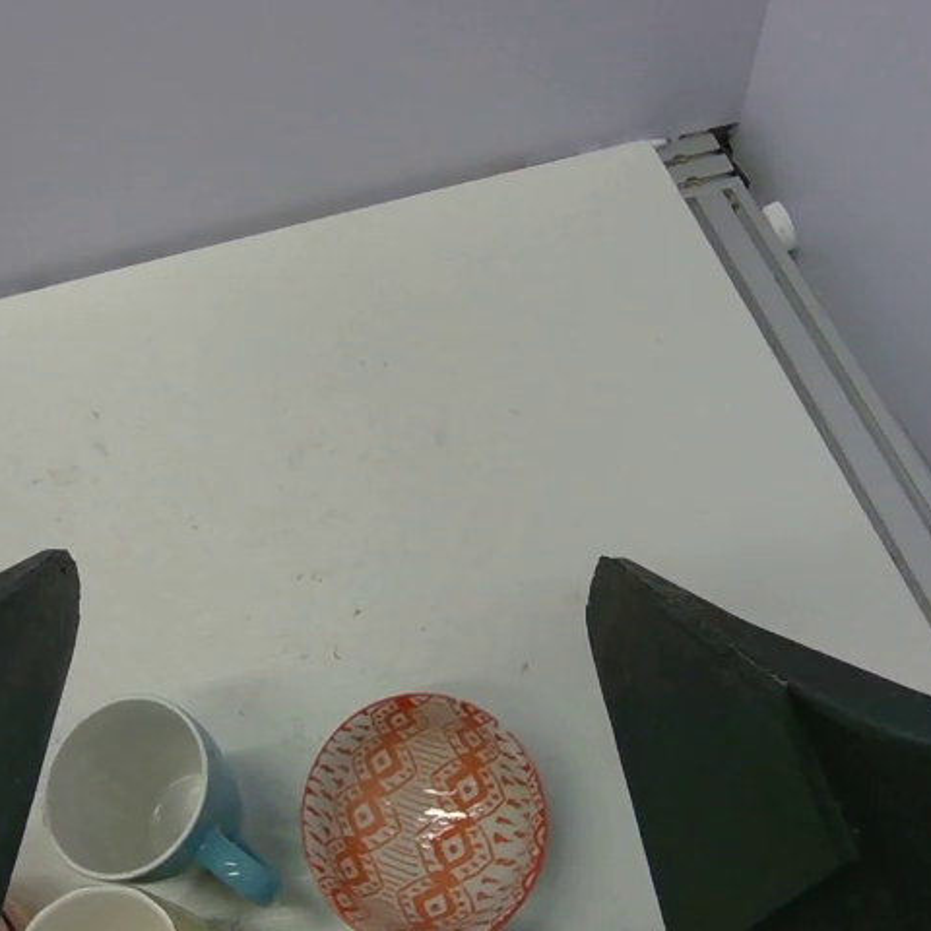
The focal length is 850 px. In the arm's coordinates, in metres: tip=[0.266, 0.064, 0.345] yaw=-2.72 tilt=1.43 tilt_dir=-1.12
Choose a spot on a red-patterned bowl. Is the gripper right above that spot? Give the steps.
Red-patterned bowl: at (425, 815)
Going straight down, the gripper lands at: (455, 843)
Gap right in the picture ≈ -0.015 m
Gap up in the picture ≈ 0.015 m
Picture right, in the arm's axes = (cos(yaw), sin(yaw)) = (cos(-2.72), sin(-2.72)) = (-0.912, -0.409)
Picture up, in the arm's axes = (-sin(yaw), cos(yaw)) = (0.409, -0.912)
Move = gap right × picture right + gap up × picture up = -0.015 × (-0.912, -0.409) + 0.015 × (0.409, -0.912) = (0.020, -0.008) m
New position = tip + move = (0.266, 0.064) + (0.020, -0.008) = (0.286, 0.056) m
Length of the move = √(0.020² + (-0.008)²) = 0.022 m
Lined up (within 0.02 m)? 0.022 ≥ 0.02, so no
